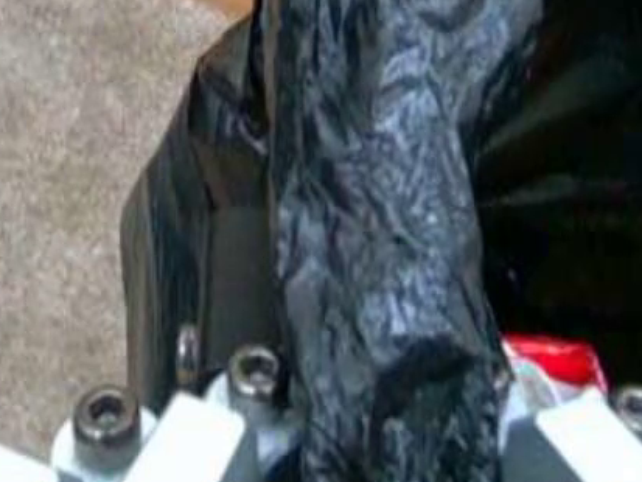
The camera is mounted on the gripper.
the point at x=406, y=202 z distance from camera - 10 cm
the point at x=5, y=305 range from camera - 45 cm
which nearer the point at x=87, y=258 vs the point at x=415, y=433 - the point at x=415, y=433
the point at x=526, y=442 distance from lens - 9 cm
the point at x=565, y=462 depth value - 9 cm
